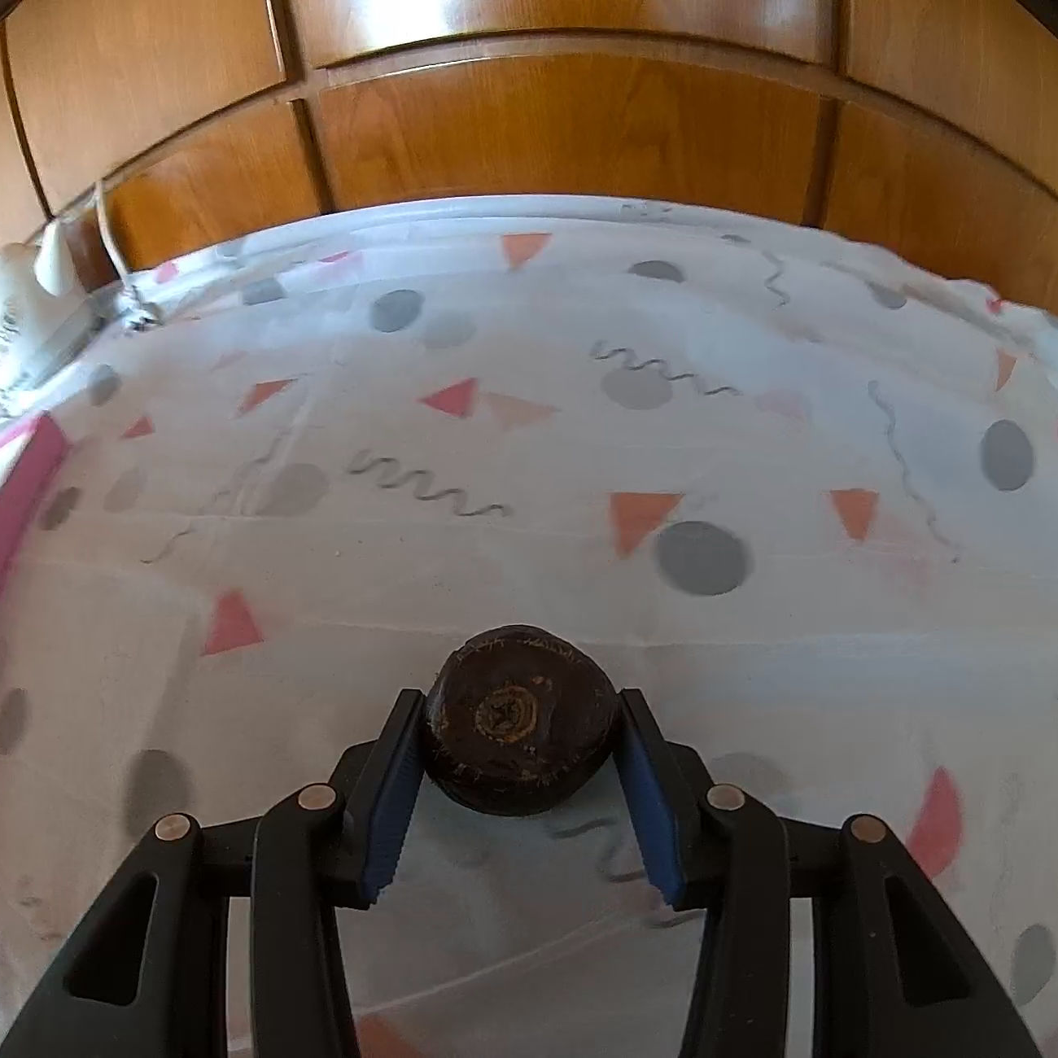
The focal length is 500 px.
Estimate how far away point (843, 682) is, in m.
0.121
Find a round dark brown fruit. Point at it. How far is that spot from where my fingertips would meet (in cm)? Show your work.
Where the fingertips would meet: at (523, 706), depth: about 12.9 cm
Round dark brown fruit: at (522, 710), depth: about 10.1 cm
Ahead = object depth - fingertip depth = 10.1 - 12.9 = -2.8 cm
Right of the fingertips: about 0.0 cm
Down from the fingertips: about -0.7 cm
Distance = sqrt(ahead^2 + right^2 + down^2) = sqrt((-2.8)^2 + 0.0^2 + (-0.7)^2) = 2.9 cm
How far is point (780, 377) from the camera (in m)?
0.184
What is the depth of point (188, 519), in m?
0.173
